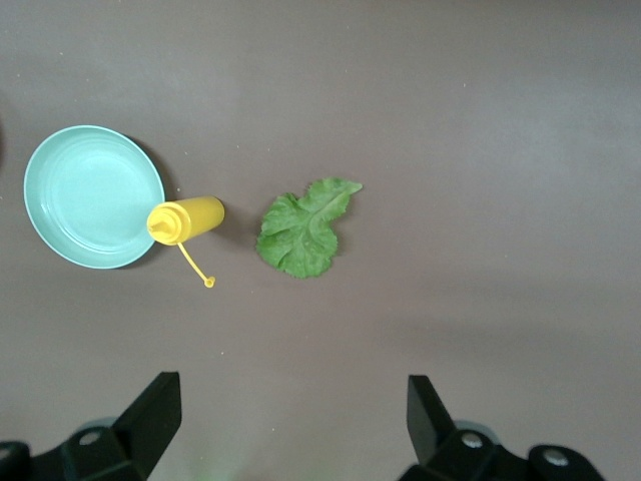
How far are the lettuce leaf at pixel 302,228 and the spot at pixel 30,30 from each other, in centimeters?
45.3 centimeters

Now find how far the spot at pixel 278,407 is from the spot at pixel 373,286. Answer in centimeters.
24.8 centimeters

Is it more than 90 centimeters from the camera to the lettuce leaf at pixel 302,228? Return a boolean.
false

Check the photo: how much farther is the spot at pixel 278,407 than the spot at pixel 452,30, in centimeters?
11.4 centimeters

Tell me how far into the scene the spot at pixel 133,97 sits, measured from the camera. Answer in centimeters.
53.0 centimeters

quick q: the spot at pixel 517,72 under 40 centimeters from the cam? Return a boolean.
false

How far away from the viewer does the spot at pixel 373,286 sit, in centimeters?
56.9 centimeters

